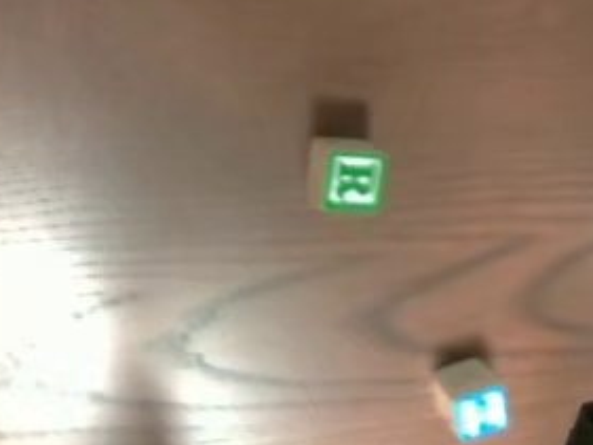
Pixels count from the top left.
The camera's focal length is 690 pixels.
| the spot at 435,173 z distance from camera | 38 cm. |
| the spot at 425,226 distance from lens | 39 cm. |
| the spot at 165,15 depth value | 32 cm. |
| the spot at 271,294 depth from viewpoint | 38 cm. |
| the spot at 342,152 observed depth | 33 cm. |
